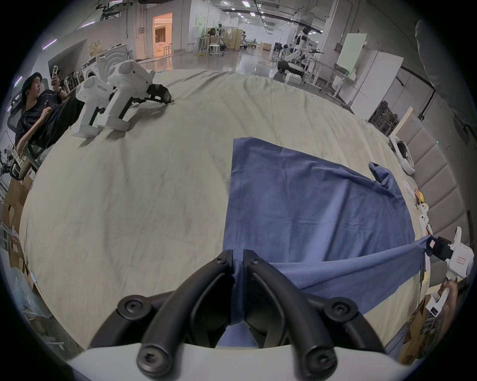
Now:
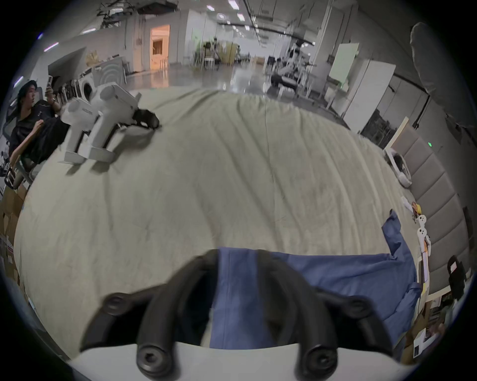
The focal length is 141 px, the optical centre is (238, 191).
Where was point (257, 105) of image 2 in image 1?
[263, 84]
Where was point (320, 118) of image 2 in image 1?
[324, 101]
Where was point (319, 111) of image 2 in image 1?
[326, 97]
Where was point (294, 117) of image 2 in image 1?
[298, 97]
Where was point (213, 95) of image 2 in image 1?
[221, 76]
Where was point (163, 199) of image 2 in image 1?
[178, 154]
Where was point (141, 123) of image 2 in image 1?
[156, 97]
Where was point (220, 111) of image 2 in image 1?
[228, 89]
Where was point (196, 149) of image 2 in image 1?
[208, 117]
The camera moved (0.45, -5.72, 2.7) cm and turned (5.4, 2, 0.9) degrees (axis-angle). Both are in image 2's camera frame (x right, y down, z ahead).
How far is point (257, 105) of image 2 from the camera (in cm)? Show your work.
In image 1: (263, 84)
Lens distortion: too large to triangulate
Depth by eye ≈ 52.5 cm
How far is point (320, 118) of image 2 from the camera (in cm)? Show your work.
In image 1: (324, 101)
Lens distortion: too large to triangulate
Depth by eye ≈ 60.3 cm
